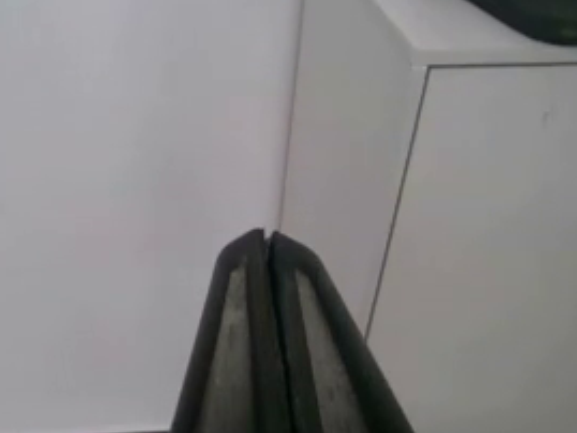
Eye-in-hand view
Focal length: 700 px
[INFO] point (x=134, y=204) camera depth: 78 cm
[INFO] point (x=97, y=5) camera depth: 66 cm
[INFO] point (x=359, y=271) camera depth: 55 cm
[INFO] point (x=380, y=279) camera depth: 52 cm
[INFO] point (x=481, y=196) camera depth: 50 cm
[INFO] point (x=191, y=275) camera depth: 85 cm
